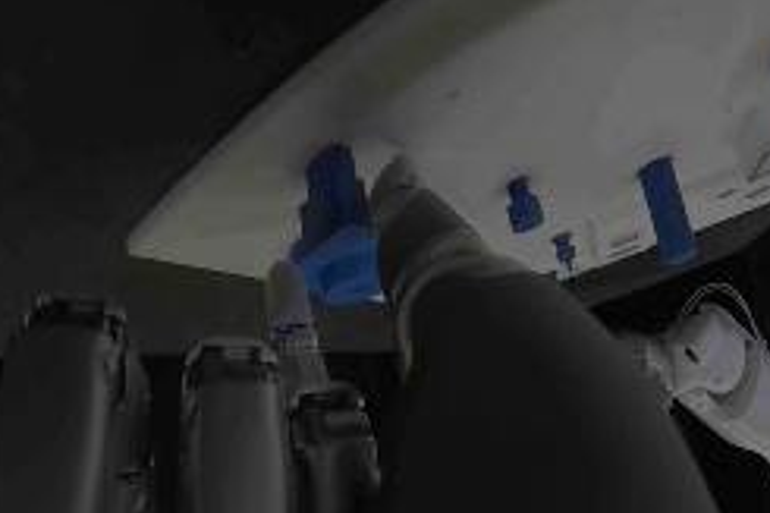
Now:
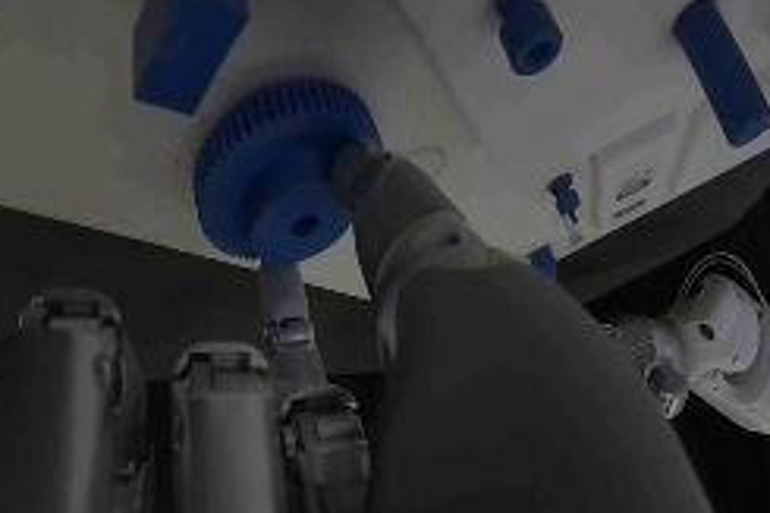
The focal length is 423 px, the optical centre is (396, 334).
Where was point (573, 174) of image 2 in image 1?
[572, 233]
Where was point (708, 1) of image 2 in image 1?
[665, 161]
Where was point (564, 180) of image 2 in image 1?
[564, 237]
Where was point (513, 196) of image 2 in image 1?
[523, 245]
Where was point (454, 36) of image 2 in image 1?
[481, 198]
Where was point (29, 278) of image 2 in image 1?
[159, 290]
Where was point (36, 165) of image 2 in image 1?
[198, 238]
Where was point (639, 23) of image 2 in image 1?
[611, 175]
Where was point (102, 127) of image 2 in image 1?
[249, 222]
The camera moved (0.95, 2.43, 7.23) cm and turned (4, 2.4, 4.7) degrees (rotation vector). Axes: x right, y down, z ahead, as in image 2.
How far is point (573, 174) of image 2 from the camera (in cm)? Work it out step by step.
Same point in image 1: (572, 233)
Lens distortion: too large to triangulate
Estimated depth ≈ 22.0 cm
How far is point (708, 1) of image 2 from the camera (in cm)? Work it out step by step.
Same point in image 1: (665, 161)
Lens distortion: too large to triangulate
Estimated depth ≈ 9.6 cm
